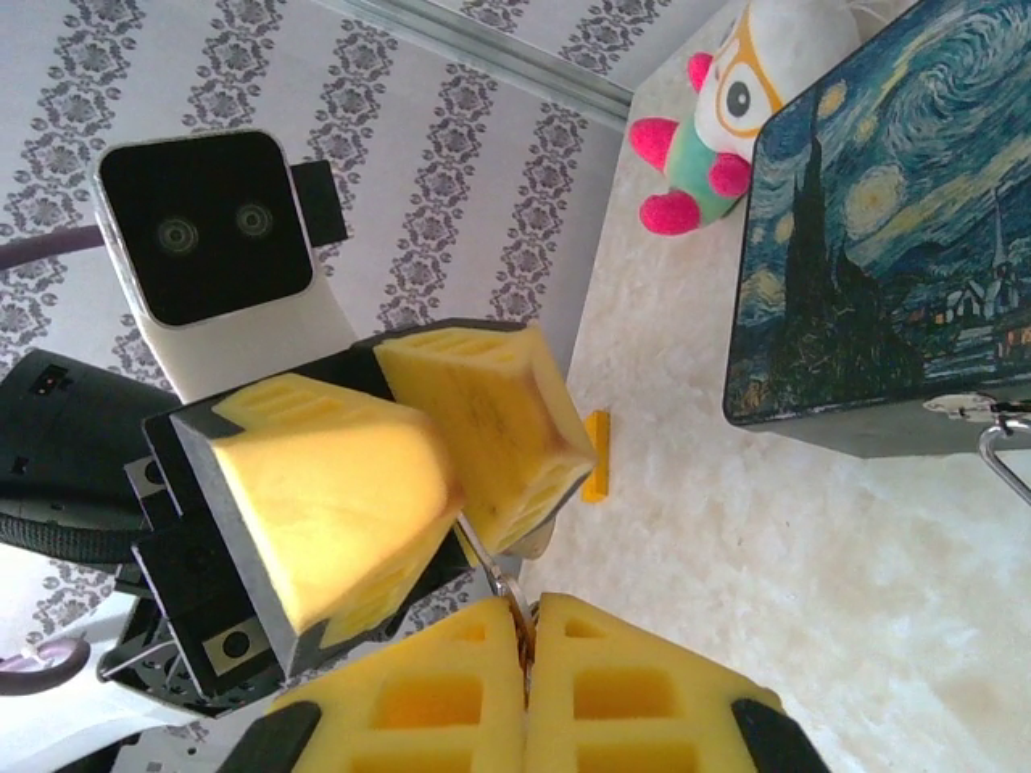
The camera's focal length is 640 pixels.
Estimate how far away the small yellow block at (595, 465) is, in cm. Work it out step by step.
Physical size ~ 9.2 cm
Edge pixels: (594, 503), (597, 411)
Size in the image = sqrt((597 - 594)**2 + (503 - 411)**2) = 92 px
Depth = focal length * physical size / size in the image = 640 * 9.2 / 92 = 64.0 cm
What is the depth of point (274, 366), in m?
0.170
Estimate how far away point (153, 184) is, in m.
0.147
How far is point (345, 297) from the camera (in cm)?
77.6
